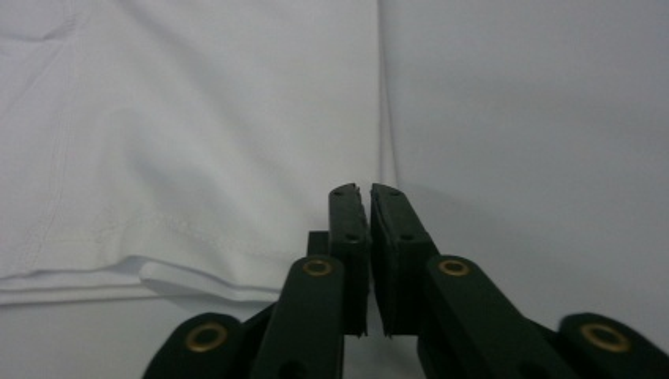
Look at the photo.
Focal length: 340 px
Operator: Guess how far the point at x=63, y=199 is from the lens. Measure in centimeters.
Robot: Roughly 13.1 centimeters
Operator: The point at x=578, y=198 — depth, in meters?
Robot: Roughly 0.116 meters
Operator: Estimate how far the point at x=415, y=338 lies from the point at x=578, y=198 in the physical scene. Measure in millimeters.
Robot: Roughly 77 millimeters
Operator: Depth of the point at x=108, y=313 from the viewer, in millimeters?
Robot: Roughly 115 millimeters
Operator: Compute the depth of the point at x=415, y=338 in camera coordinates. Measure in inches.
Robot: Roughly 3.4 inches
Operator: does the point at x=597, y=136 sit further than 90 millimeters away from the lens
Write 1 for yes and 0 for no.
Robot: 1
